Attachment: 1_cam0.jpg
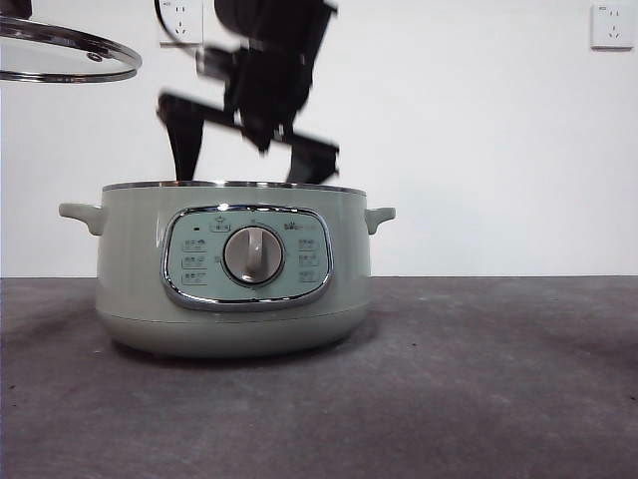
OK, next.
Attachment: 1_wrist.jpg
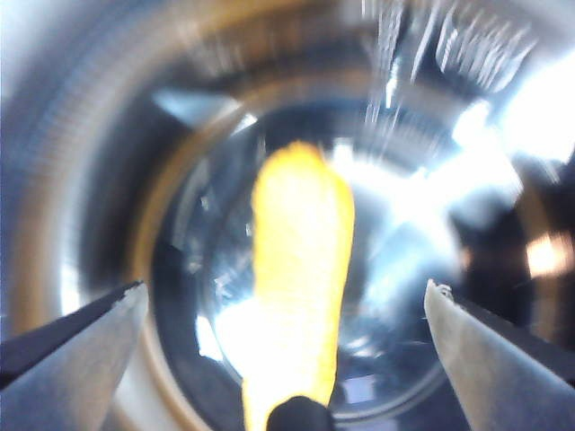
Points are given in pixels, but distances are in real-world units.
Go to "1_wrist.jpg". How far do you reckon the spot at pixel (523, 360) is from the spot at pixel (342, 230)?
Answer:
10.6 cm
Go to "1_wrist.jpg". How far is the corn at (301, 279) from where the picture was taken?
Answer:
16.9 cm
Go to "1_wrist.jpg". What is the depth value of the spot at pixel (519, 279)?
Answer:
19.2 cm
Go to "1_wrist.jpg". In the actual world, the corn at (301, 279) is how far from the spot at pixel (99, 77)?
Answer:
11.5 cm
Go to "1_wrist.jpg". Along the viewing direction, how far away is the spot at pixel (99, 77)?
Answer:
16.2 cm
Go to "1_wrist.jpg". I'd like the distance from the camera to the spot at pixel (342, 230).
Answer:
17.2 cm
